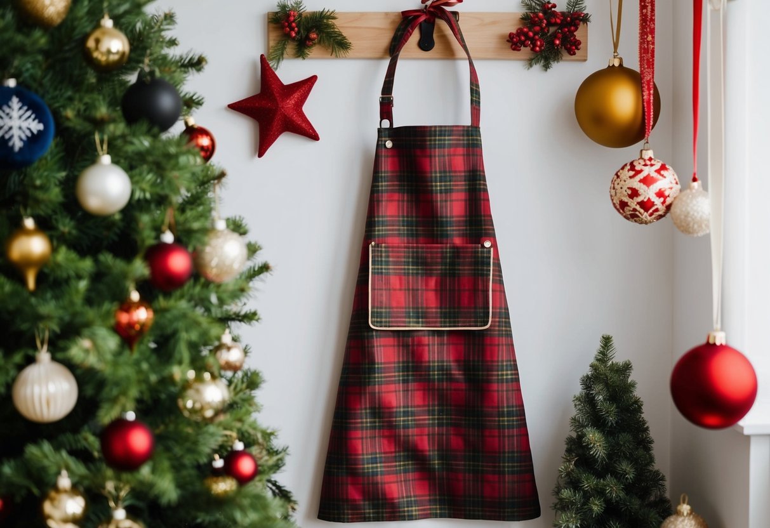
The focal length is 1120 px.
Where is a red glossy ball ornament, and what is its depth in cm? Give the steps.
Position in the image: (714, 384)
Edge pixels: (713, 332), (715, 428)
Size in the image = √((715 − 713)² + (428 − 332)²) = 96 px
True size ≈ 11.3 cm
Distance = focal length × true size ÷ size in the image = 1120 × 11.3 ÷ 96 = 131.8 cm
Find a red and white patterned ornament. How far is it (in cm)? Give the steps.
Position in the image: (644, 188)
Edge pixels: (624, 217), (663, 162)
Size in the image = √((663 − 624)² + (217 − 162)²) = 67 px
True size ≈ 9.0 cm
Distance = focal length × true size ÷ size in the image = 1120 × 9.0 ÷ 67 = 150.4 cm
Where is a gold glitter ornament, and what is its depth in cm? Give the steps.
Position in the image: (28, 250)
Edge pixels: (26, 217), (31, 291)
Size in the image = √((31 − 26)² + (291 − 217)²) = 74 px
True size ≈ 7.2 cm
Distance = focal length × true size ÷ size in the image = 1120 × 7.2 ÷ 74 = 109.0 cm
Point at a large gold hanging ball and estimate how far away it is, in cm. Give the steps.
Position in the image: (614, 106)
Edge pixels: (610, 60), (619, 148)
Size in the image = √((619 − 610)² + (148 − 60)²) = 88 px
True size ≈ 12.5 cm
Distance = focal length × true size ÷ size in the image = 1120 × 12.5 ÷ 88 = 159.1 cm
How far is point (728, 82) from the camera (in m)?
1.51
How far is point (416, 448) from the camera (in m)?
1.68
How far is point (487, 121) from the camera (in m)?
1.72
